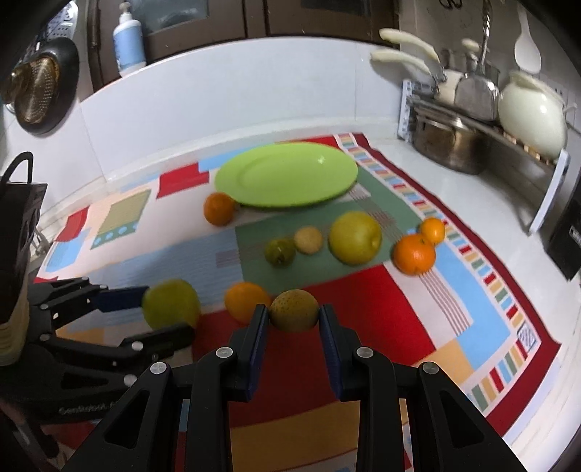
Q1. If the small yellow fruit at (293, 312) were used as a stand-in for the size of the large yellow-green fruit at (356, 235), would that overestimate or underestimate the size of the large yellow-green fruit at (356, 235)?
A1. Underestimate

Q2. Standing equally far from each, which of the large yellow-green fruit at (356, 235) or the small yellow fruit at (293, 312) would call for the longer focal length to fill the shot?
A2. The small yellow fruit

